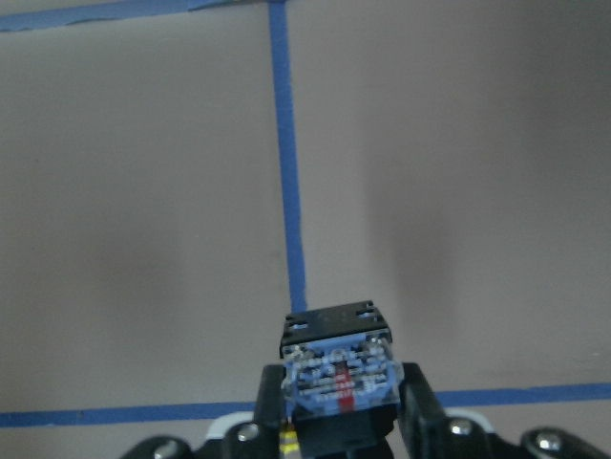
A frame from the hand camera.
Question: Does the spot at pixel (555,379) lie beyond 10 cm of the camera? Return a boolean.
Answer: True

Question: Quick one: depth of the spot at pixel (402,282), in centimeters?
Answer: Its depth is about 25.5 cm.

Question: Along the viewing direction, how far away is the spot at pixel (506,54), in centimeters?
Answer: I'd estimate 24.3 cm.

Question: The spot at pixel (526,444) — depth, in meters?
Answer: I'd say 0.103 m.

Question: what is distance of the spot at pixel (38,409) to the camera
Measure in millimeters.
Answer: That's 274 mm.

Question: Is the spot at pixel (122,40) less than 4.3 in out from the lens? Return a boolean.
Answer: False

